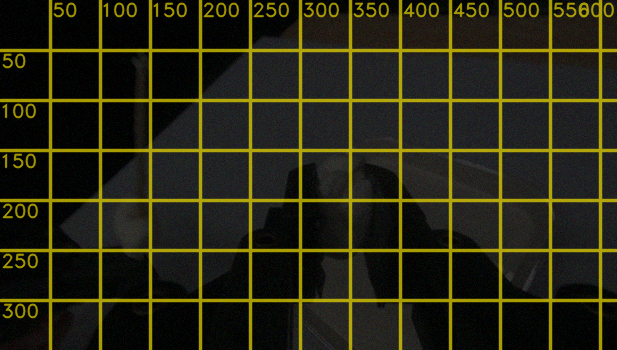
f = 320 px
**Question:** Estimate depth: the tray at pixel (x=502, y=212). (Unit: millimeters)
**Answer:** 204 millimetres

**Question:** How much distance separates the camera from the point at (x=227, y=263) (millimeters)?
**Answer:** 272 millimetres

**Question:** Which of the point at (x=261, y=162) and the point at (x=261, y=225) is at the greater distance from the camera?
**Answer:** the point at (x=261, y=162)

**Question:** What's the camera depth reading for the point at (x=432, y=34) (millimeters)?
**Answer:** 380 millimetres

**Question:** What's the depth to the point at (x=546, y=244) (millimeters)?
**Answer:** 168 millimetres

